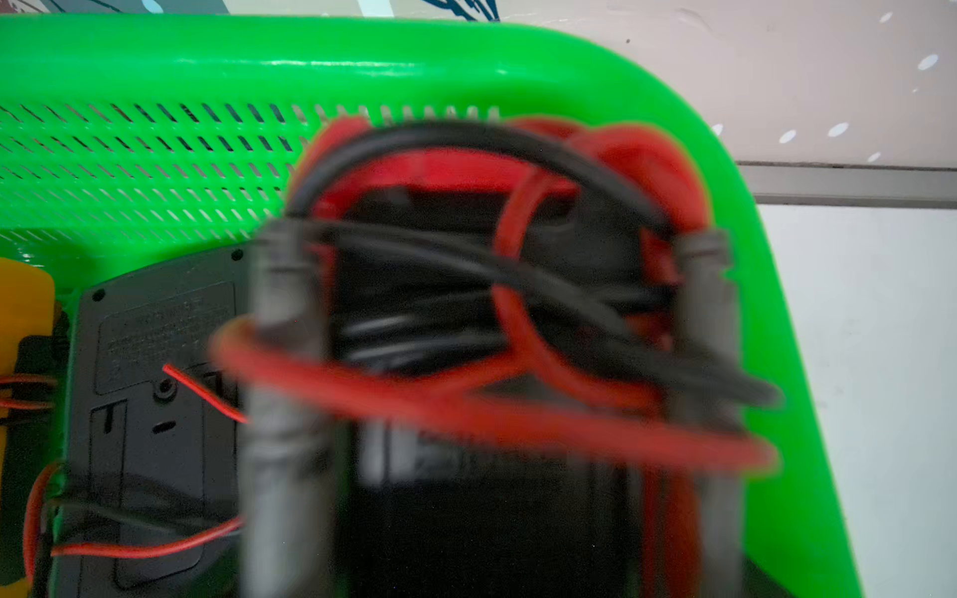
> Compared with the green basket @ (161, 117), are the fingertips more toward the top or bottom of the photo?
bottom
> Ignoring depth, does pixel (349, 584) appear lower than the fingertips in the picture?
yes
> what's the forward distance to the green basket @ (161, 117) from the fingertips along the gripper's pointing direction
6.3 centimeters
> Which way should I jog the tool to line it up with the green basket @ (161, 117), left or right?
left
